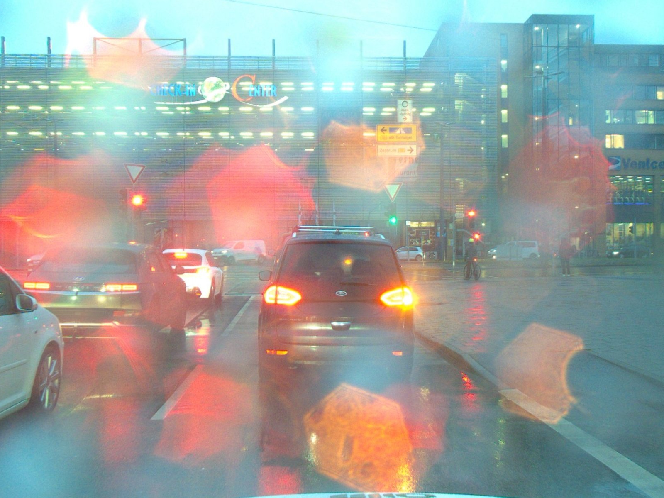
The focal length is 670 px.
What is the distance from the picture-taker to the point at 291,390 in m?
6.98

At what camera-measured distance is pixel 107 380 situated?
9.38 meters

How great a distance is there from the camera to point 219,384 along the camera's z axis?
7107 mm

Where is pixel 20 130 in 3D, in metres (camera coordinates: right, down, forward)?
(-36.87, -13.42, 80.18)

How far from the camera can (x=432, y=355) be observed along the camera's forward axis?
7.23 metres

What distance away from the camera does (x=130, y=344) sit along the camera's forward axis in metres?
9.47

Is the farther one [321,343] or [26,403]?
[321,343]

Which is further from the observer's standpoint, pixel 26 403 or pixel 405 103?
pixel 405 103

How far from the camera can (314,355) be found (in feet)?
23.3

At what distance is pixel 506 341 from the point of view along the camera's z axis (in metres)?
10.7

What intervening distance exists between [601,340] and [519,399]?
13.0ft

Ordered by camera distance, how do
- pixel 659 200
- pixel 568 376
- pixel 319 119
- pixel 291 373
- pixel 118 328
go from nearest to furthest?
1. pixel 291 373
2. pixel 568 376
3. pixel 118 328
4. pixel 319 119
5. pixel 659 200

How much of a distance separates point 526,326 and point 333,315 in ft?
20.1

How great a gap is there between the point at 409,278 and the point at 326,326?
40.1 inches

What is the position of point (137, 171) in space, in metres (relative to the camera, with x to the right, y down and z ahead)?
(-7.33, -2.78, 25.38)

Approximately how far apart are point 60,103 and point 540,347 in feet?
264

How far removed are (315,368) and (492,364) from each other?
118 inches

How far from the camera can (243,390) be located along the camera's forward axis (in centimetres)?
709

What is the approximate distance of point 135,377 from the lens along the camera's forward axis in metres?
9.40

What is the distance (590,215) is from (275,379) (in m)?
76.0

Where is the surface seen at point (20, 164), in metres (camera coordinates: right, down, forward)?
(-36.89, -9.59, 80.20)

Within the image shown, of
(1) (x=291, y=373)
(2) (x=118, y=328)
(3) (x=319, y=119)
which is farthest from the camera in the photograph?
(3) (x=319, y=119)

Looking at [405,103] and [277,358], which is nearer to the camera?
[277,358]
